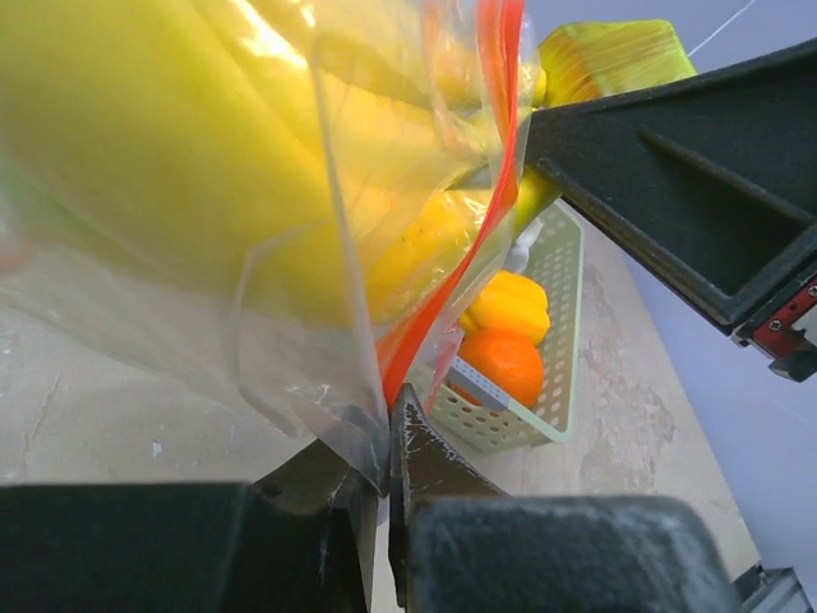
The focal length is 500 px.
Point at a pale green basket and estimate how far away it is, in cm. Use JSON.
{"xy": [494, 427], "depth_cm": 38.2}
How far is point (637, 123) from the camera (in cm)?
12.7
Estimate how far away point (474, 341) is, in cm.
40.9
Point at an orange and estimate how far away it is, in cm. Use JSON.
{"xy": [503, 356], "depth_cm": 39.3}
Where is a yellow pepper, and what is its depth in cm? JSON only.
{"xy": [512, 303], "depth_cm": 43.8}
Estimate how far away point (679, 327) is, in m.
0.76
